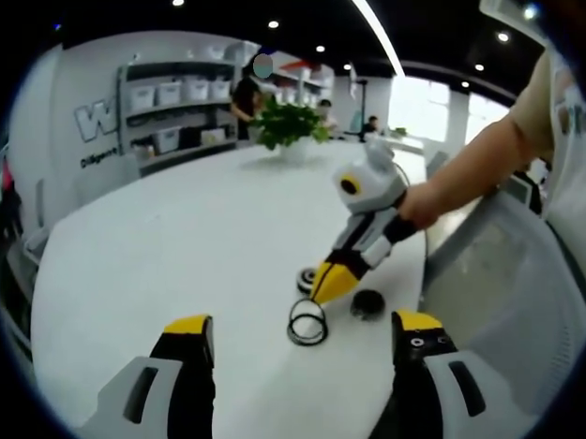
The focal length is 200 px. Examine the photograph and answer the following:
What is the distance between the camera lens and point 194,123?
2.264 m

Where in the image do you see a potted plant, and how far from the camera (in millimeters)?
[287, 124], 777 millimeters

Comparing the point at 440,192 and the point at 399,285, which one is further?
the point at 399,285

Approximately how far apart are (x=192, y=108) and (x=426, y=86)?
5118 millimetres

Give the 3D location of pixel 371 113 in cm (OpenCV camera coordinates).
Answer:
(201.9, -277.3, 438.6)

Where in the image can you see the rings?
[307,324]

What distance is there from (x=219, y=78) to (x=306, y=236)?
2.858 metres

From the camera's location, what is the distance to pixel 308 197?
547mm

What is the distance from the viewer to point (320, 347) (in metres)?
0.185

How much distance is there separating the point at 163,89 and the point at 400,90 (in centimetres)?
505.1

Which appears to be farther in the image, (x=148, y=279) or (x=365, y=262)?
(x=148, y=279)

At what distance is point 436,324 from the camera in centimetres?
7.5

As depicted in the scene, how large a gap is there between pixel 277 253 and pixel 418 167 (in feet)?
3.762

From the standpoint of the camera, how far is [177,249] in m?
0.334

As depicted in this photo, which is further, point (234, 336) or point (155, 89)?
point (155, 89)

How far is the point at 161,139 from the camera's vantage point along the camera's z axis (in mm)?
1736

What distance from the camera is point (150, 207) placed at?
50.2 cm

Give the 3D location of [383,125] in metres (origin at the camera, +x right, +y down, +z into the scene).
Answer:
(2.288, -2.430, 4.361)

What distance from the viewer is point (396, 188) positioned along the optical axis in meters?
0.206
